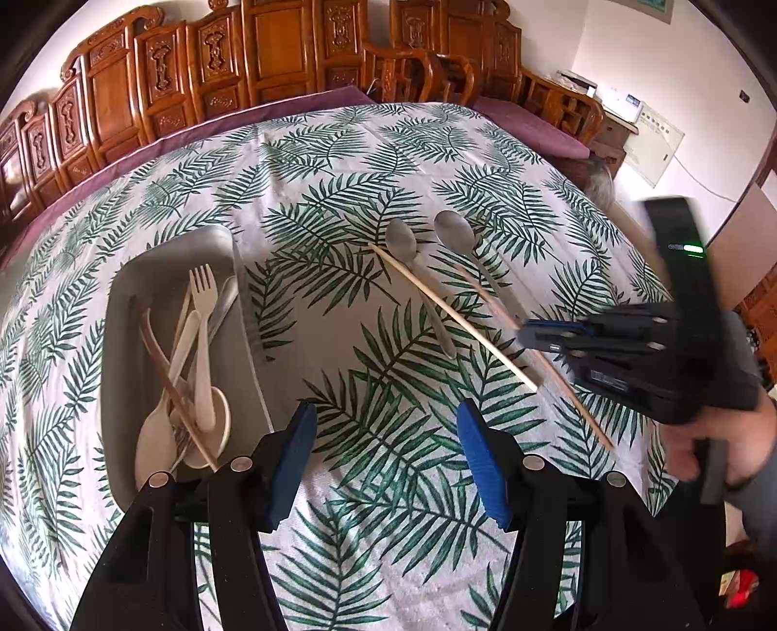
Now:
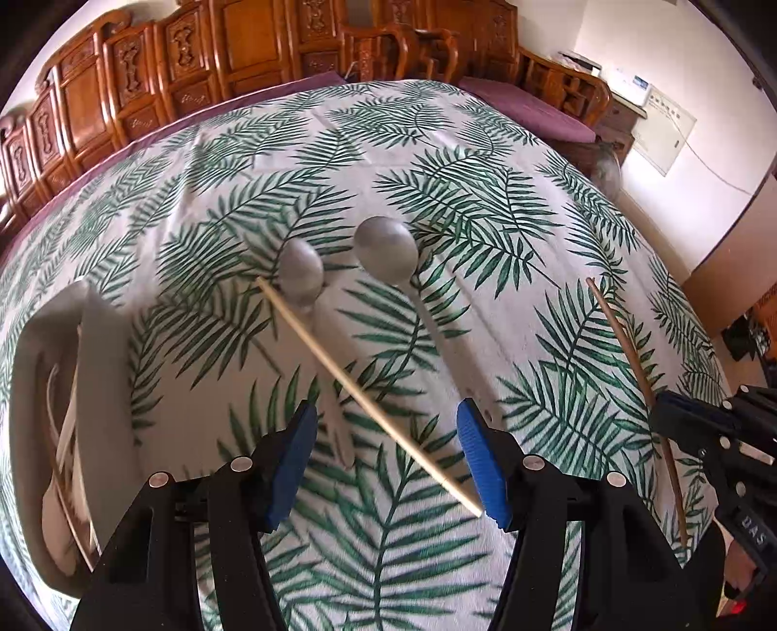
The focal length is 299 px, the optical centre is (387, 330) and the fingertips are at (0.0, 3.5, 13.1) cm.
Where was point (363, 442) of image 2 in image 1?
[460, 344]
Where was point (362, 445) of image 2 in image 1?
[459, 345]
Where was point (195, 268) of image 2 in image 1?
[307, 235]
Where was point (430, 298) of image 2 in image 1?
[486, 264]
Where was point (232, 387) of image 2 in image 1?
[362, 312]
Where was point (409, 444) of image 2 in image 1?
[490, 345]
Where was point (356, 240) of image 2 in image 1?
[436, 225]
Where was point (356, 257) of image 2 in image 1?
[436, 235]
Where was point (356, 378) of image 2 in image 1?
[451, 306]
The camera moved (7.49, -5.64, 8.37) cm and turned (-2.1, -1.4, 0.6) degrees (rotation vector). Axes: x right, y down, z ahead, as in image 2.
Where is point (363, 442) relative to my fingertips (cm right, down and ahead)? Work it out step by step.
Match in image 1: (460, 344)
Lens distortion: small
Corrected for the turn = (460, 344) rotated by (2.1, 1.4, -0.6) degrees = (468, 332)
Disparity in y = 332 - 442 = -110 px
Pixels from centre = 332 - 330 = 2 px
Depth = (focal length * move down - pixels from centre * move ahead) / disparity = (299 * (-5.64) - 2 * 8.37) / (-110) = (-1686.36 - 16.74) / (-110) = -1703.1 / (-110) = 15.5 cm
Right of the camera ≈ -1.3 cm
Down from the camera ≈ 6.1 cm
From the fingertips = (right, down, depth) - fingertips = (-1.3, 6.1, 15.5) - (0.0, 3.5, 13.1) = (-1.3, 2.6, 2.4) cm
Between the fingers? no
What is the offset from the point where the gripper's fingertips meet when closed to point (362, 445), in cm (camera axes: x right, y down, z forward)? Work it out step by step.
Match in image 1: (459, 345)
Lens distortion: small
Corrected for the turn = (459, 345) rotated by (2.1, 1.4, -0.6) degrees = (467, 333)
Disparity in y = 333 - 445 = -112 px
Pixels from centre = 333 - 330 = 3 px
Depth = (focal length * move down - pixels from centre * move ahead) / disparity = (299 * (-5.64) - 3 * 8.37) / (-112) = (-1686.36 - 25.11) / (-112) = -1711.47 / (-112) = 15.3 cm
Right of the camera ≈ -1.4 cm
Down from the camera ≈ 6.3 cm
From the fingertips = (right, down, depth) - fingertips = (-1.4, 6.3, 15.3) - (0.0, 3.5, 13.1) = (-1.4, 2.8, 2.2) cm
Between the fingers? no
